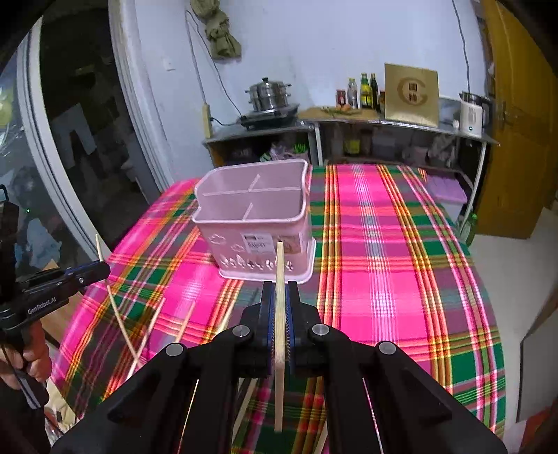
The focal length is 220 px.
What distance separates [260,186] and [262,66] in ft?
4.906

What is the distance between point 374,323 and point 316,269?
4.60 inches

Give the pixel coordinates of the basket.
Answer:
(254, 217)

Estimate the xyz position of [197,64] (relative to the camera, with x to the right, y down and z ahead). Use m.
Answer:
(-0.533, -1.125, 1.015)

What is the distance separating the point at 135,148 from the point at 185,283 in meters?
1.788

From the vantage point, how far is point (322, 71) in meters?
1.142

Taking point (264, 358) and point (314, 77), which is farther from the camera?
point (314, 77)

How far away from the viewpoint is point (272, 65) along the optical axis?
1.207 meters

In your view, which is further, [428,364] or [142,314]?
[142,314]

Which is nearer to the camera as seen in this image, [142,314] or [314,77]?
[142,314]

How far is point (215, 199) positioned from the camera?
28.9 centimetres

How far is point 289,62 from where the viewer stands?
3.804 ft

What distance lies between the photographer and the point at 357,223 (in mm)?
367

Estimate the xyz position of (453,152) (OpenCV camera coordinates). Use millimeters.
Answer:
(1193, -554, 1003)

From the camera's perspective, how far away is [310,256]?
0.320m

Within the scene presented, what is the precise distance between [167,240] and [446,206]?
4.587 feet

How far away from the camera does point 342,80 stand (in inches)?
44.92

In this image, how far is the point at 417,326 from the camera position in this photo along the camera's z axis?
20.3 centimetres
